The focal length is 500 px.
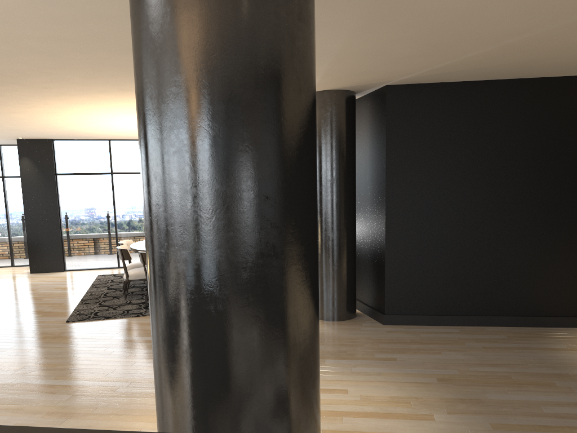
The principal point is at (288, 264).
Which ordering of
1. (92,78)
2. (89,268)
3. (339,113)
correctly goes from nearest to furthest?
(92,78)
(339,113)
(89,268)

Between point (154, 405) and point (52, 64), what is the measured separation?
120 inches

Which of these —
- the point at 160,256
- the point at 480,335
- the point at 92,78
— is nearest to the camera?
the point at 160,256

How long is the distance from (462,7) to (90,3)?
2.30m

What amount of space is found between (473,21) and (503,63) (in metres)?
1.45

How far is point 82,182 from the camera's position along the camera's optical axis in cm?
1045

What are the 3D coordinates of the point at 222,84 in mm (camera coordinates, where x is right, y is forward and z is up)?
(-262, 1982, 714)

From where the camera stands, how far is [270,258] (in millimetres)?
2172

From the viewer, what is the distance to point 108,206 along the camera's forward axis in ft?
34.9

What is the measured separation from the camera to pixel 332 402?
3.79 meters

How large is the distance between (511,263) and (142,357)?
4130 millimetres

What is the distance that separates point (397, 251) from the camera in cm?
576

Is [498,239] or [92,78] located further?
[498,239]

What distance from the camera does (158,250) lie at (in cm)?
209

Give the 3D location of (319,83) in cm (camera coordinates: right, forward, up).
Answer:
(34, 537, 195)

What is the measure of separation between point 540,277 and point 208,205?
478cm

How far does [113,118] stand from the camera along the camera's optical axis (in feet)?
24.6

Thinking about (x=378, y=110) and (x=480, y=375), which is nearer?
(x=480, y=375)

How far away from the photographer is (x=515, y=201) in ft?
18.1

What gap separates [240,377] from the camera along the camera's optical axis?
217 centimetres

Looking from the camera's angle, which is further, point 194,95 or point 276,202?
point 276,202

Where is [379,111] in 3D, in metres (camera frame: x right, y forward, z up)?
(1.04, 5.71, 1.75)

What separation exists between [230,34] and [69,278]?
8.81 meters
